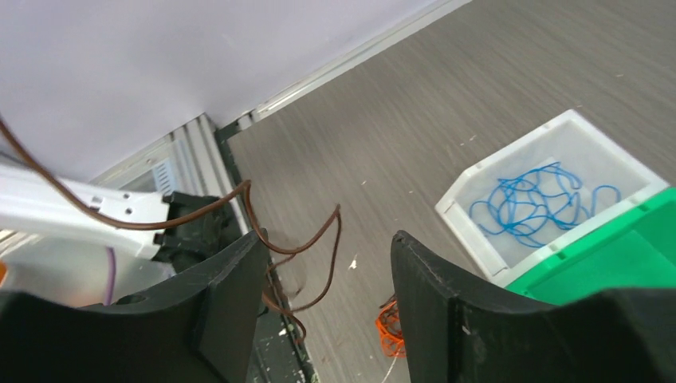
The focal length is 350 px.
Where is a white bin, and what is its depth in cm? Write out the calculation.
Position in the image: (567, 141)
Edges: (517, 140), (577, 239)
Size in the image = √((577 − 517)² + (239 − 140)²) = 116 px
Physical size ≈ 12.1 cm
Depth = focal length × physical size ÷ size in the image = 350 × 12.1 ÷ 116 = 36.5 cm
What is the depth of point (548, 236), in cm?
40.0
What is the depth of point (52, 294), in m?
0.571
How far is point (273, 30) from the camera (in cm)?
60.0
